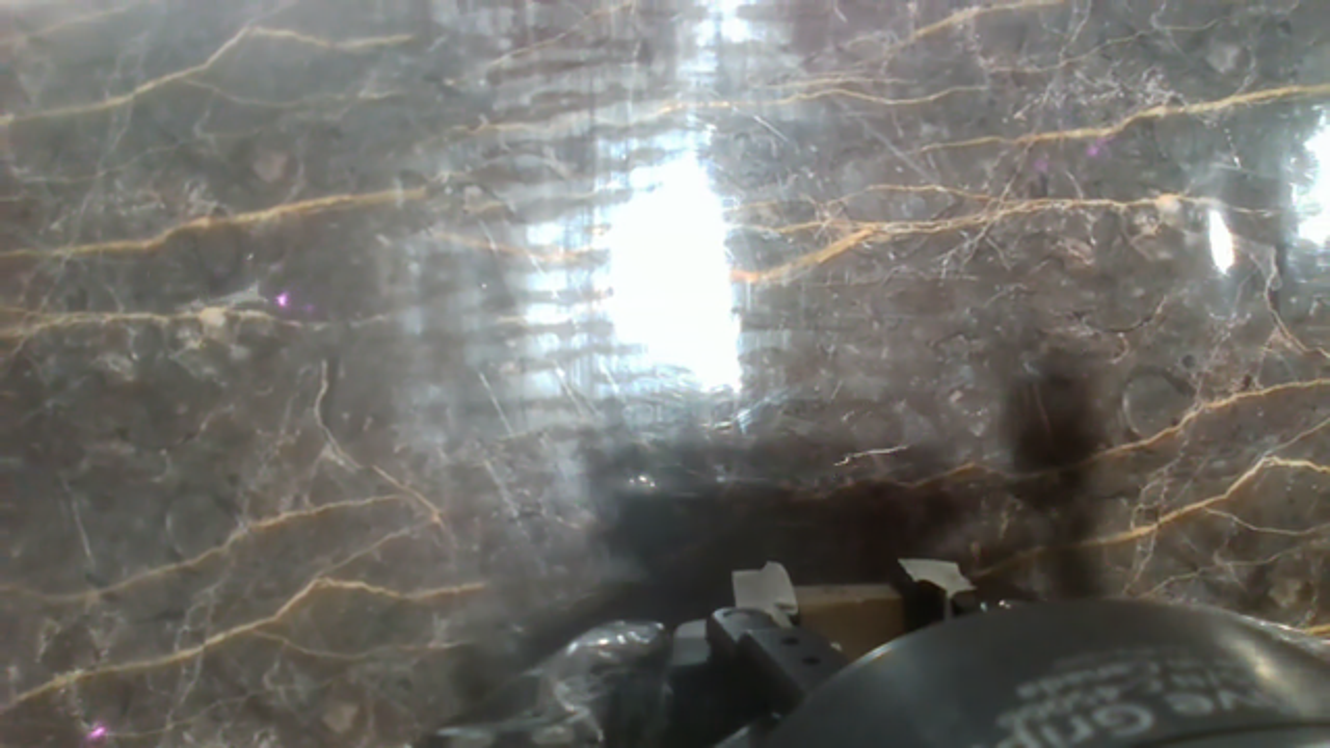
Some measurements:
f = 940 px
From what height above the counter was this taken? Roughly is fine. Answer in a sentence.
It's 25 centimeters up.
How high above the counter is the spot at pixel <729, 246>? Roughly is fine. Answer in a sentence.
It's 0 centimeters up.
